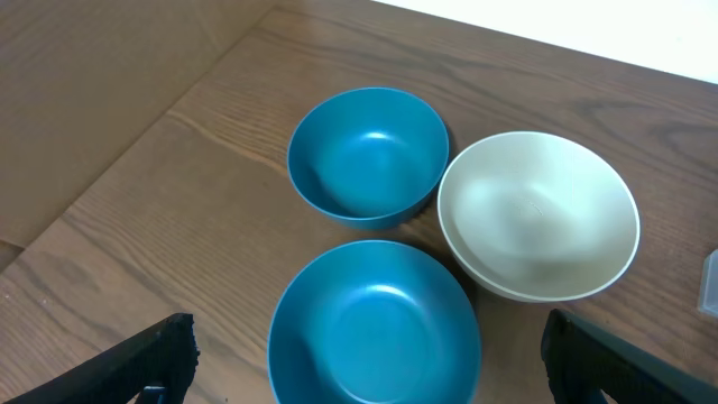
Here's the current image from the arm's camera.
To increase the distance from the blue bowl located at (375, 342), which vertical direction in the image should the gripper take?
up
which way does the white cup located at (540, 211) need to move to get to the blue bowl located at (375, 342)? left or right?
left
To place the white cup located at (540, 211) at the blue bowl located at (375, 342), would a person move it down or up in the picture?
down
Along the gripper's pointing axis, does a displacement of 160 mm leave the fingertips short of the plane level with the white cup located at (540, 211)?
Yes
